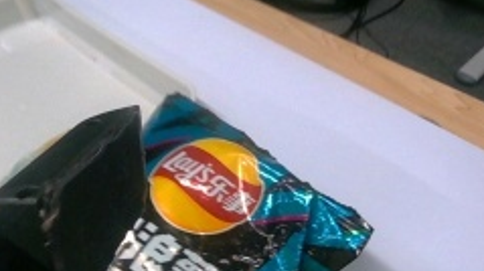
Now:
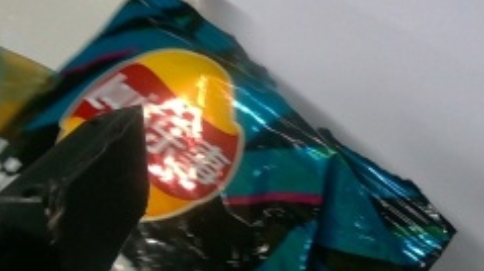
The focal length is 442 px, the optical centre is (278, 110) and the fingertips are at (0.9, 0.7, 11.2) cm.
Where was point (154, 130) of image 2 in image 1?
[211, 183]
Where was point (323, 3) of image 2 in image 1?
[276, 108]
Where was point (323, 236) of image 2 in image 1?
[308, 238]
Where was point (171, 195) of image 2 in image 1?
[220, 219]
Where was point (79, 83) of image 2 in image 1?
[155, 157]
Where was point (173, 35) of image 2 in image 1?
[207, 129]
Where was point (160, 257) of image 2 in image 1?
[217, 254]
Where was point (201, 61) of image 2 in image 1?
[235, 145]
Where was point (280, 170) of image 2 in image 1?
[284, 204]
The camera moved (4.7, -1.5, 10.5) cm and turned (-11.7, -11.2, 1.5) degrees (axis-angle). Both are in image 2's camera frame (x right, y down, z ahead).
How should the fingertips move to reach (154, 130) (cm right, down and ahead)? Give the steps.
In image 1: (211, 183)
Lens distortion: small
Without the rotation = (211, 183) rotated by (11.7, 11.2, -1.5) degrees = (299, 92)
Disparity in x = 299 - 154 = 145 px
Pixels from centre = 299 - 278 = 21 px
Depth = (focal length * move right - pixels from centre * move ahead) / disparity = (442 * 4.7 - 21 * 10.5) / 145 = (2077.4 - 220.5) / 145 = 1856.9 / 145 = 12.8 cm
Right of the camera = (x - centre x) * depth / focal length = (154 - 278) * 12.8 / 442 = -3.6 cm
Down from the camera = (y - centre y) * depth / focal length = (130 - 110) * 12.8 / 442 = 0.6 cm
Offset = (right, down, depth) - fingertips = (-3.6, 0.6, 12.8) - (0.9, 0.7, 11.2) = (-4.5, -0.1, 1.6) cm
If I closed now, would that point be between the fingertips? no
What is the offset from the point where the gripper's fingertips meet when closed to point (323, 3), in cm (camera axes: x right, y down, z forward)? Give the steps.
In image 1: (276, 108)
Lens distortion: small
Without the rotation = (276, 108) rotated by (11.7, 11.2, -1.5) degrees = (363, 14)
Disparity in x = 363 - 323 = 40 px
Pixels from centre = 363 - 278 = 85 px
Depth = (focal length * move right - pixels from centre * move ahead) / disparity = (442 * 4.7 - 85 * 10.5) / 40 = (2077.4 - 892.5) / 40 = 1184.9 / 40 = 29.6 cm
Right of the camera = (x - centre x) * depth / focal length = (323 - 278) * 29.6 / 442 = 3.0 cm
Down from the camera = (y - centre y) * depth / focal length = (3 - 110) * 29.6 / 442 = -7.2 cm
Offset = (right, down, depth) - fingertips = (3.0, -7.2, 29.6) - (0.9, 0.7, 11.2) = (2.1, -7.9, 18.4) cm
If I closed now, would that point be between the fingertips? no
